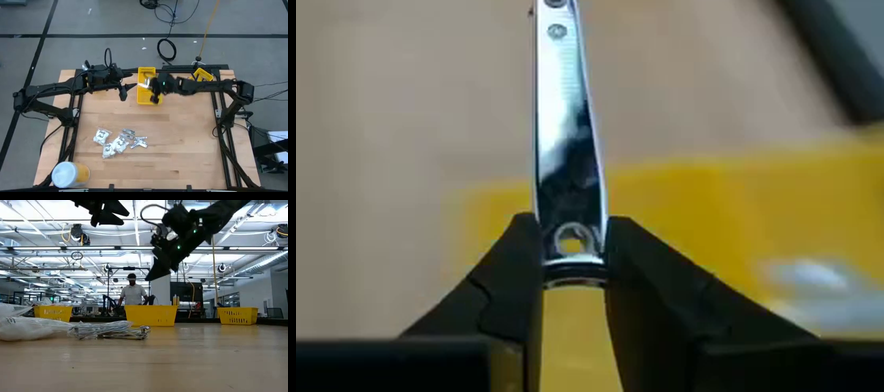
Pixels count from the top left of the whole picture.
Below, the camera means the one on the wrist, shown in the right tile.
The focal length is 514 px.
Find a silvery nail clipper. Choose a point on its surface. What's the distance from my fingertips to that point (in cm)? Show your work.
Where the fingertips would meet: at (568, 233), depth ≈ 10.9 cm
Silvery nail clipper: at (563, 129), depth ≈ 11.1 cm
Ahead = object depth − fingertip depth = 11.1 − 10.9 = 0.2 cm
Right of the fingertips ≈ -0.1 cm
Down from the fingertips ≈ -2.2 cm
Straight-line distance = √(ahead² + right² + down²) = √(0.2² + (-0.1)² + (-2.2)²) = 2.2 cm
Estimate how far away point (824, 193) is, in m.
0.249
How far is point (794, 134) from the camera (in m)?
0.311
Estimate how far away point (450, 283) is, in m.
0.240
